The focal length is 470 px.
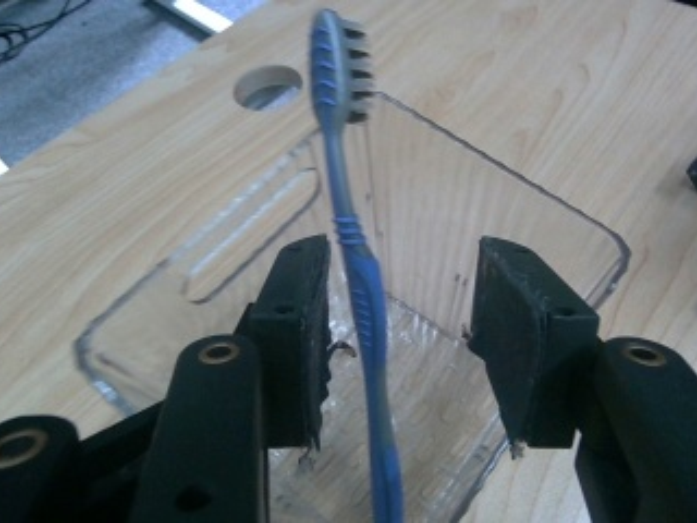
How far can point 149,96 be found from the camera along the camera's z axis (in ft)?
1.128

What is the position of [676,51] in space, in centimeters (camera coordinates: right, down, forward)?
(22.7, -14.6, 31.9)

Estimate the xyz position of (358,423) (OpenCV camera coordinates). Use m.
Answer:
(0.004, 0.070, 0.203)

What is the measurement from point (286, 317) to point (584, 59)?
336mm

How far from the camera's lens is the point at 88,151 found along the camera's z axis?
317 mm

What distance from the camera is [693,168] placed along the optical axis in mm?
241

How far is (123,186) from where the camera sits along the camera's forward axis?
296mm

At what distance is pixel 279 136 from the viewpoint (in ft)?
1.011

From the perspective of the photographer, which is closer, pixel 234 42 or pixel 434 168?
pixel 434 168

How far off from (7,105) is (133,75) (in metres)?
0.351

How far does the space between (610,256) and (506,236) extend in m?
0.034

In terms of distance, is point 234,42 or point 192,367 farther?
point 234,42

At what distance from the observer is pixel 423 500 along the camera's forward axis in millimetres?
186

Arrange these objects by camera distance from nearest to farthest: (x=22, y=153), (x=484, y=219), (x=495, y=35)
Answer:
(x=484, y=219) → (x=495, y=35) → (x=22, y=153)

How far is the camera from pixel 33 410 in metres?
0.222

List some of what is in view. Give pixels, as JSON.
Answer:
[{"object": "clear plastic container", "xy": [554, 208]}, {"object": "blue toothbrush", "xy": [356, 262]}]

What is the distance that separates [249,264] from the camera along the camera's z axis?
5.61 inches

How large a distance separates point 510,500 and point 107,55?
1621 millimetres
